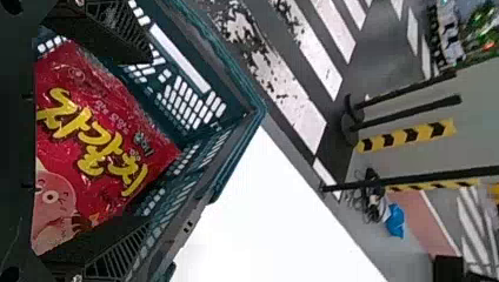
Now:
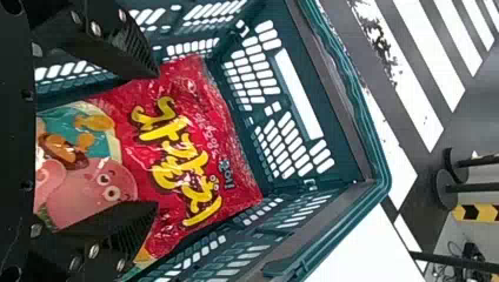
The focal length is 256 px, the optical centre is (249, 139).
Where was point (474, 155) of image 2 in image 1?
[367, 98]
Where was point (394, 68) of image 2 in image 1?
[297, 28]
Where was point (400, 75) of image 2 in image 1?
[302, 34]
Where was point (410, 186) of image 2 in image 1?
[322, 132]
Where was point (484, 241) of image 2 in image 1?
[377, 164]
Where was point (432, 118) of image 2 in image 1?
[333, 71]
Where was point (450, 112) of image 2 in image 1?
[346, 64]
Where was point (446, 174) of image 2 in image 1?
[348, 117]
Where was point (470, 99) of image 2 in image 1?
[360, 50]
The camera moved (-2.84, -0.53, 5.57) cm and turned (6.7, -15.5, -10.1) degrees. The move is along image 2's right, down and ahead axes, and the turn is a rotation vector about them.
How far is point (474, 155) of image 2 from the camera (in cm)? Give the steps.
Match in image 1: (367, 98)
Lens distortion: small
Without the rotation = (367, 98) rotated by (-6.7, 15.5, 10.1) degrees = (468, 155)
Shift in x = 468 − 474 = -6 px, too small to triangulate
Depth ≈ 246.8 cm
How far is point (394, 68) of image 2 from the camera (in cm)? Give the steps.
Match in image 1: (297, 28)
Lens distortion: small
Without the rotation = (297, 28) rotated by (-6.7, 15.5, 10.1) degrees = (388, 70)
Shift in x = 388 − 394 = -6 px, too small to triangulate
Depth ≈ 205.8 cm
